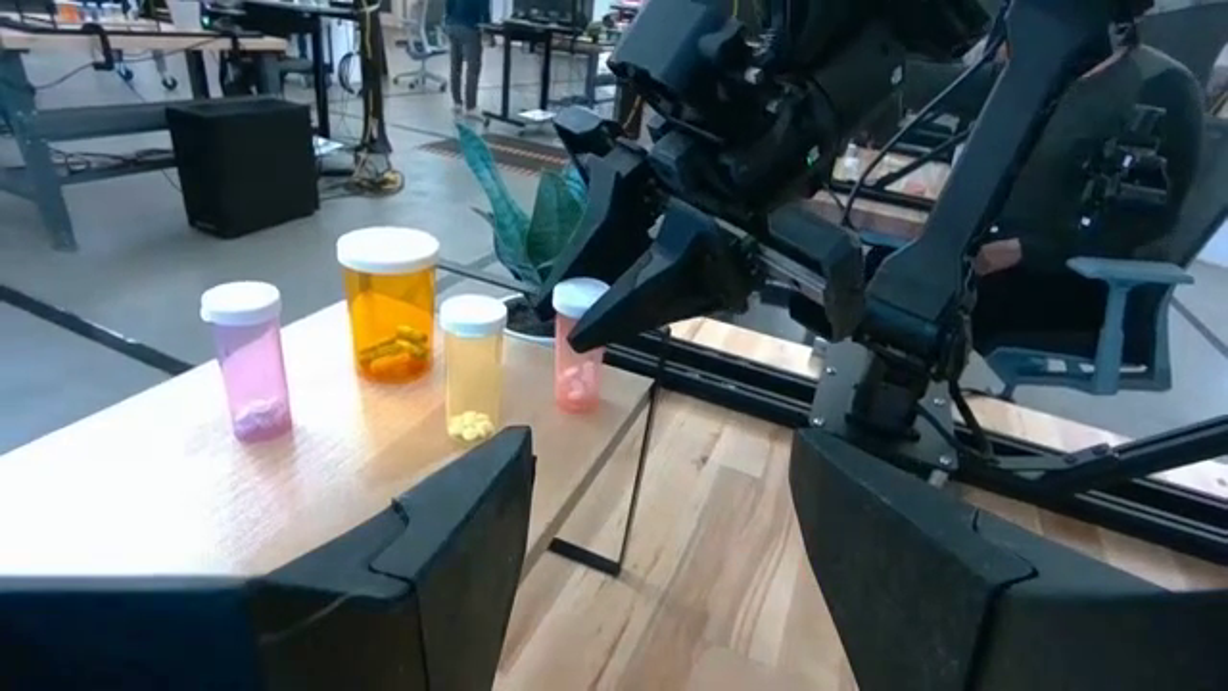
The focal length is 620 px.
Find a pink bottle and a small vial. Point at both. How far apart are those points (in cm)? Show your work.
Pink bottle: pixel (240, 306), depth: about 23.5 cm
Small vial: pixel (471, 313), depth: about 25.2 cm
Gap in the image plane: about 8.4 cm
Depth gap = 25.2 - 23.5 = 1.7 cm
Straight-line distance = sqrt(gap in the image plane^2 + depth gap^2) = sqrt(8.4^2 + 1.7^2) = 8.6 cm
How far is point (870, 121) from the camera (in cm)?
26.8
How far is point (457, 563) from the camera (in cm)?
6.6
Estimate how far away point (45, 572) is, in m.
0.192
